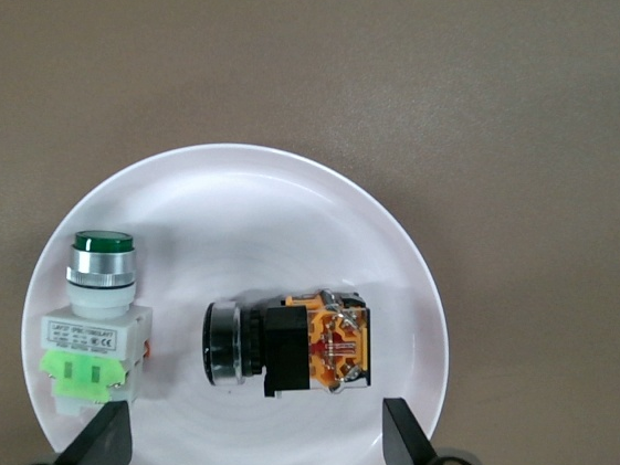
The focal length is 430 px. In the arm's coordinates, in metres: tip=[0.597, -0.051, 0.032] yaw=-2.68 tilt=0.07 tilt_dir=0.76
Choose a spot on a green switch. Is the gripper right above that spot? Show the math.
Green switch: at (94, 321)
Spot straight below the gripper: (259, 395)
Gap right in the picture ≈ -0.067 m
Gap up in the picture ≈ 0.031 m
Picture right, in the arm's axes = (cos(yaw), sin(yaw)) = (cos(-2.68), sin(-2.68)) = (-0.895, -0.445)
Picture up, in the arm's axes = (-sin(yaw), cos(yaw)) = (0.445, -0.895)
Move = gap right × picture right + gap up × picture up = -0.067 × (-0.895, -0.445) + 0.031 × (0.445, -0.895) = (0.074, 0.002) m
Goal = tip + move = (0.597, -0.051) + (0.074, 0.002) = (0.671, -0.049) m
Length of the move = √(0.074² + 0.002²) = 0.074 m
Lined up (within 0.02 m)? 0.074 ≥ 0.02, so no
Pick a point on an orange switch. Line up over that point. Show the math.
Orange switch: at (289, 345)
Spot straight below the gripper: (259, 395)
Gap right in the picture ≈ 0.012 m
Gap up in the picture ≈ 0.021 m
Picture right, in the arm's axes = (cos(yaw), sin(yaw)) = (cos(-2.68), sin(-2.68)) = (-0.895, -0.445)
Picture up, in the arm's axes = (-sin(yaw), cos(yaw)) = (0.445, -0.895)
Move = gap right × picture right + gap up × picture up = 0.012 × (-0.895, -0.445) + 0.021 × (0.445, -0.895) = (-0.001, -0.024) m
Goal = tip + move = (0.597, -0.051) + (-0.001, -0.024) = (0.596, -0.075) m
Length of the move = √((-0.001)² + (-0.024)²) = 0.024 m
Lined up before moving (within 0.02 m)? 0.024 ≥ 0.02, so no
